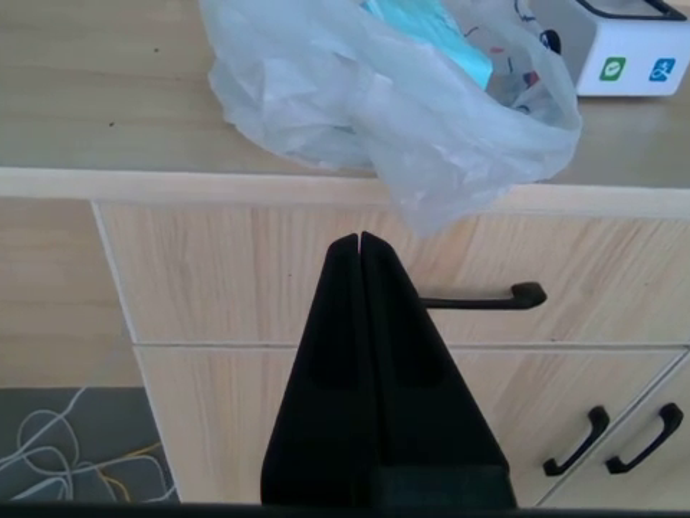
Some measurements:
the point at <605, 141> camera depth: 32.4cm.
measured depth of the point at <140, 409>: 118.8cm.
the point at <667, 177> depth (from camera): 30.4cm.
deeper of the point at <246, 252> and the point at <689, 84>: The point at <689, 84>.
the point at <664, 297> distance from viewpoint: 37.1cm.
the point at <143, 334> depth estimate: 35.9cm.
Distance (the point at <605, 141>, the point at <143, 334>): 36.7cm.
